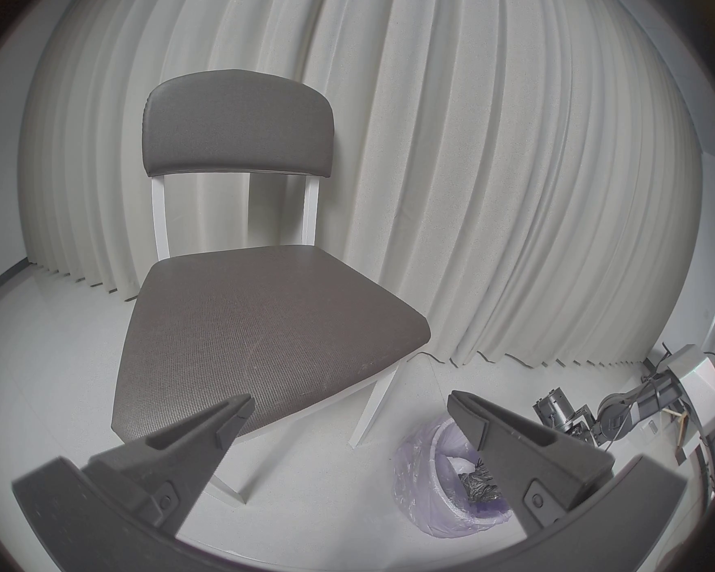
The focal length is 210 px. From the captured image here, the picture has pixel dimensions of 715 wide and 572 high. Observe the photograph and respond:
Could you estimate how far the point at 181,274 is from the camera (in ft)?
0.89

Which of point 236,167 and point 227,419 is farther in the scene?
point 236,167

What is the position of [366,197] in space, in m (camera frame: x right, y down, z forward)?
(0.029, -0.268, 0.609)

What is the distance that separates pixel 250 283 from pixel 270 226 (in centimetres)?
38.4

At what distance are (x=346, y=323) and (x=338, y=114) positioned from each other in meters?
0.53

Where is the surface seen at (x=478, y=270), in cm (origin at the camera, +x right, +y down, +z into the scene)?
(40.3, -5.4, 64.7)

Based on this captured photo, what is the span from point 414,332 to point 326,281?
15.7cm

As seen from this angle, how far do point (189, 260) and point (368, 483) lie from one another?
0.63 m

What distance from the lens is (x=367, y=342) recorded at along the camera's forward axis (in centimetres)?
22.5

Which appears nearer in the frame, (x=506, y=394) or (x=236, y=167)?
(x=236, y=167)

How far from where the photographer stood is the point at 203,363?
0.15 metres

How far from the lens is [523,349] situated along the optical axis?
848 millimetres

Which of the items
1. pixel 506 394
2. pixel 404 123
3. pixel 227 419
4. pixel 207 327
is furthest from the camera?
pixel 506 394

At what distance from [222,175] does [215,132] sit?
1.010 feet

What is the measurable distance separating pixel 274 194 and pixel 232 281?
0.39 metres

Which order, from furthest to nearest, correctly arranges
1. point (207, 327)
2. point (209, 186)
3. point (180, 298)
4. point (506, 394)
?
1. point (506, 394)
2. point (209, 186)
3. point (180, 298)
4. point (207, 327)

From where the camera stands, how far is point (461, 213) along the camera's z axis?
549mm

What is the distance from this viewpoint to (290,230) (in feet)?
2.01

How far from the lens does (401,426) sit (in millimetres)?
554

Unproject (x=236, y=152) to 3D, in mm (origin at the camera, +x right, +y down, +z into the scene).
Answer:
(-224, -256, 321)

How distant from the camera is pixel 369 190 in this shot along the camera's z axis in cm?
59.6

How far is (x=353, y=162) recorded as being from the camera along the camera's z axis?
558 mm

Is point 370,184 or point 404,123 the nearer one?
point 404,123
